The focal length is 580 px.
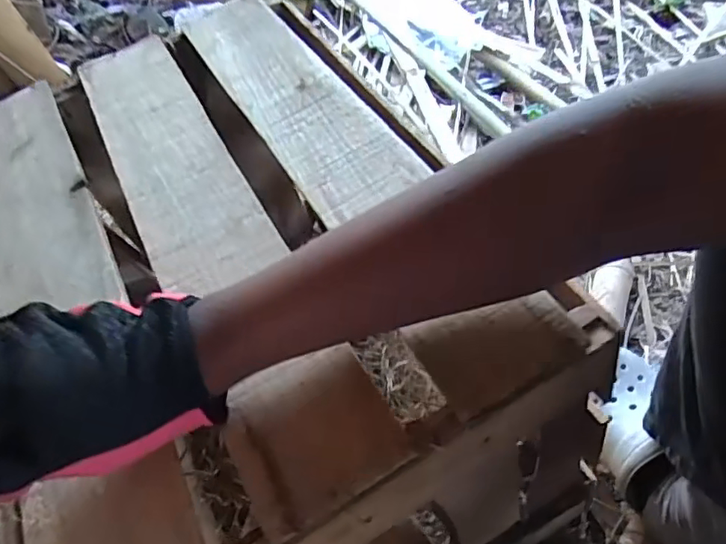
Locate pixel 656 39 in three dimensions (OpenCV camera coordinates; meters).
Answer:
(0.664, -0.521, 1.287)

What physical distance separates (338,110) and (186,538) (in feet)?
1.218

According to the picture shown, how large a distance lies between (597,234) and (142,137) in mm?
442

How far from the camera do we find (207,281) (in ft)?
1.433

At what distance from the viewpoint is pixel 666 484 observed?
0.516 m

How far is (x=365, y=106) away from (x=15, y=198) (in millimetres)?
321

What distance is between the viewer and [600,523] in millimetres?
595

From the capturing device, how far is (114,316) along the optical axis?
335mm

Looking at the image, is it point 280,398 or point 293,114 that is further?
point 293,114

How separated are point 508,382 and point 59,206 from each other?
42.2cm

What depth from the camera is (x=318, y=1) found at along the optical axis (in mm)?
1555

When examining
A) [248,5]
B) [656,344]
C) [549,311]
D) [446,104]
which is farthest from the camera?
[446,104]

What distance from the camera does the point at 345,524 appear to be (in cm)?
31.7

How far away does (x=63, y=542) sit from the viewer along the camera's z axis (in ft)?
1.099

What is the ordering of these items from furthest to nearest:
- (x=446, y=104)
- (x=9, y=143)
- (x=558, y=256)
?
1. (x=446, y=104)
2. (x=9, y=143)
3. (x=558, y=256)

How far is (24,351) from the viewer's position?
304mm

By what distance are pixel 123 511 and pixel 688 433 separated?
1.454ft

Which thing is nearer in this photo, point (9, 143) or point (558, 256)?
point (558, 256)

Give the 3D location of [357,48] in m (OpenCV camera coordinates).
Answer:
(-0.003, -0.486, 1.345)

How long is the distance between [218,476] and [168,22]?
5.035ft

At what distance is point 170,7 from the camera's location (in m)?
1.606

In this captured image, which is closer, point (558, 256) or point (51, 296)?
point (558, 256)

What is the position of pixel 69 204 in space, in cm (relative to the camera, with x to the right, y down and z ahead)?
(-24.6, -5.5, 54.1)
